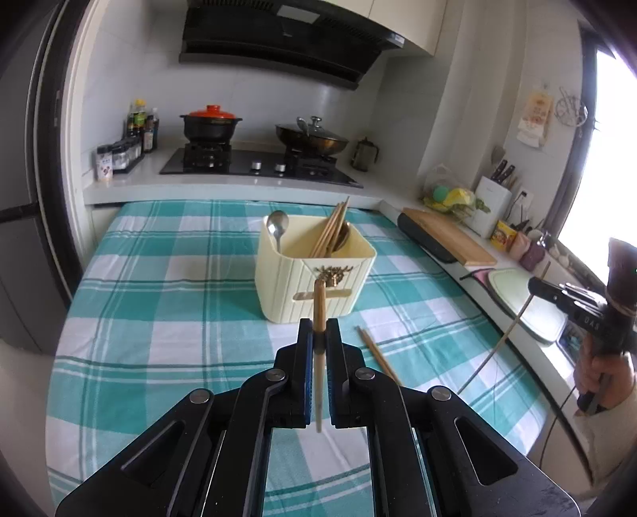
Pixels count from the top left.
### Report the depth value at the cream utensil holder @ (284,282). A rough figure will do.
Looks like 33 cm.

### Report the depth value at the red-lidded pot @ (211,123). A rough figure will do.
Looks like 71 cm.

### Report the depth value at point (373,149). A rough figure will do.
Looks like 120 cm.

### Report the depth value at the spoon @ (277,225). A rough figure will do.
Looks like 39 cm.

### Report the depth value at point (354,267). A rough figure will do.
Looks like 35 cm.

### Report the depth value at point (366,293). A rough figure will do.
Looks like 49 cm.

